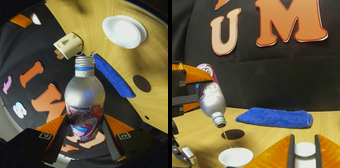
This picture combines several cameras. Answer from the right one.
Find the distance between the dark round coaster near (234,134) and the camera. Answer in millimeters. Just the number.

483

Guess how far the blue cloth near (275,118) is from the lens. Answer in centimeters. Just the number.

54.7

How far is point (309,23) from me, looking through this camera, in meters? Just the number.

0.487

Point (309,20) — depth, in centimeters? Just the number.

48.3

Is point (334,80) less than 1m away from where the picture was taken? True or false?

True.

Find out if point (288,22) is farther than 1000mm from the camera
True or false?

False.

